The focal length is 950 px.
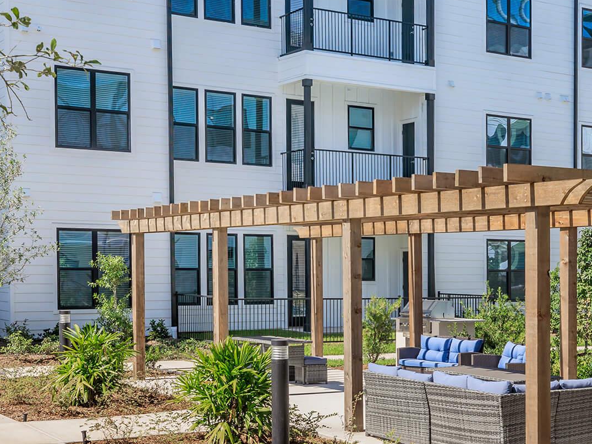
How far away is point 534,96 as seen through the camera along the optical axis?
30.2m

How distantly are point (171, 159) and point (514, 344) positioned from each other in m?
13.8

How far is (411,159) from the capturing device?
94.1 feet

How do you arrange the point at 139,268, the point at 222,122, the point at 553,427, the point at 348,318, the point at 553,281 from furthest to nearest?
the point at 222,122 → the point at 553,281 → the point at 139,268 → the point at 348,318 → the point at 553,427

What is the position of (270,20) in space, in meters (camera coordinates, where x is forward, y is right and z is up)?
(26.95, -0.66, 5.55)

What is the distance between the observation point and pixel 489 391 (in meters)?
9.53

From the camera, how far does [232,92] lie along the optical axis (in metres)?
26.2

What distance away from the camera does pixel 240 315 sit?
26.2 meters

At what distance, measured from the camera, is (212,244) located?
25751 millimetres

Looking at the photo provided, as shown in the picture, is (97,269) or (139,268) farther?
(97,269)

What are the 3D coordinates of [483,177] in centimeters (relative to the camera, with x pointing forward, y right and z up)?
(892, 176, 42)

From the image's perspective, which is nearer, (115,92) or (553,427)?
(553,427)

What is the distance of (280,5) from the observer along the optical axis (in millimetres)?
27071

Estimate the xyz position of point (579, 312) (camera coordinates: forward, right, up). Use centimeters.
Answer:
(2026, 614, -196)

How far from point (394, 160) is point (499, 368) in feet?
51.7

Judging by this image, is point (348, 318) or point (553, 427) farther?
point (348, 318)

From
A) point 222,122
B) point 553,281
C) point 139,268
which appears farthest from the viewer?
point 222,122

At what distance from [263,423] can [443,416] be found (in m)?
1.99

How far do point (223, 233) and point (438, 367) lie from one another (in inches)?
178

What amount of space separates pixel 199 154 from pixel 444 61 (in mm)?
8042

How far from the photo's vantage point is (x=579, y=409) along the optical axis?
9.68 m

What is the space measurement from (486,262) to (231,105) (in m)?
9.44

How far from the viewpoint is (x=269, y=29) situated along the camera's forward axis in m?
26.9
